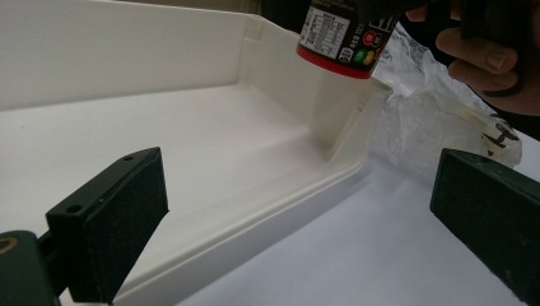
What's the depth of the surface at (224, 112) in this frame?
Its depth is about 28.9 cm.
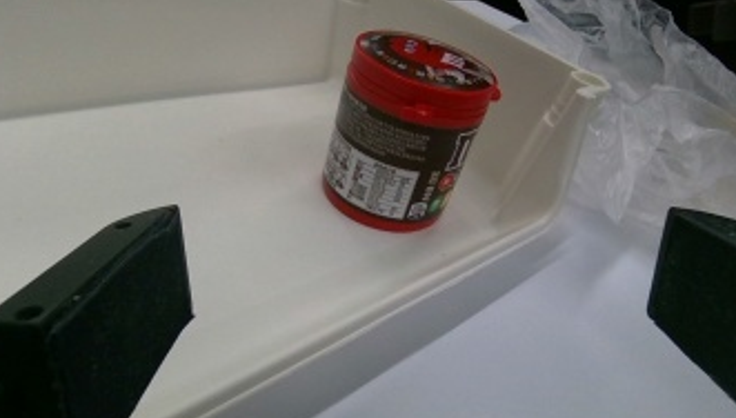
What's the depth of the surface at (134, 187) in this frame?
Its depth is about 21.1 cm.
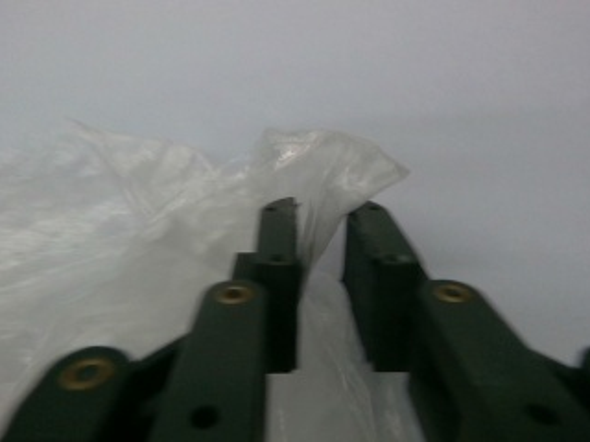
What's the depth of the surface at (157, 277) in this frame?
Its depth is about 12.3 cm.
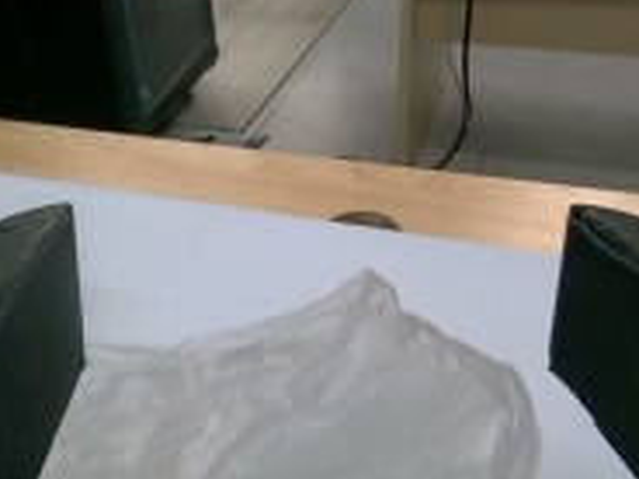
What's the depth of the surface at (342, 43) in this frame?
Its depth is about 241.7 cm.
